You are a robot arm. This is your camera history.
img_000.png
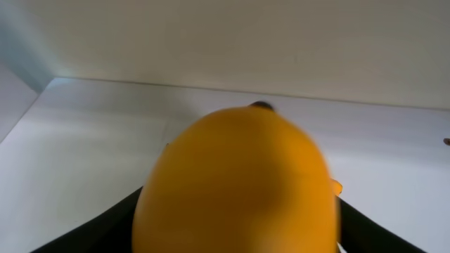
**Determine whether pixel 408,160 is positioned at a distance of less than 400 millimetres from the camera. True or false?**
true

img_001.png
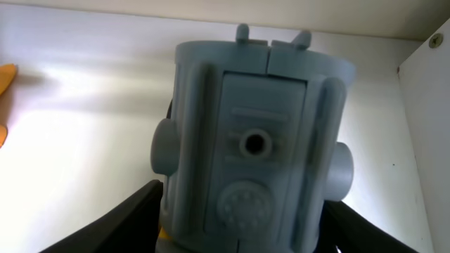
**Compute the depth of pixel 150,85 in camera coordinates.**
The camera is 154 millimetres from pixel 150,85.

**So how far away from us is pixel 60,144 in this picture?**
138 millimetres.

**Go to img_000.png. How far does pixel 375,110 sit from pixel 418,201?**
Approximately 83 millimetres.

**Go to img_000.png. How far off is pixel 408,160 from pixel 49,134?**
Roughly 320 millimetres in a straight line.

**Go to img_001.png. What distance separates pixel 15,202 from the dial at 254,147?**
Approximately 142 millimetres.

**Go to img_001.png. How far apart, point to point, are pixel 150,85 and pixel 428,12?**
roughly 188 millimetres

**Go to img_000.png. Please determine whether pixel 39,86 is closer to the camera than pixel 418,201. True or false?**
false

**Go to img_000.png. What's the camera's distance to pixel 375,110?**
About 210 millimetres.

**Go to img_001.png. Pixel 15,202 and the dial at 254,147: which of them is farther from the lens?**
It would be pixel 15,202.

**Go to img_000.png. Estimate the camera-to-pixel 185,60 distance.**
It's 213 millimetres away.

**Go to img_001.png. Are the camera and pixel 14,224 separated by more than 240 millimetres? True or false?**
false

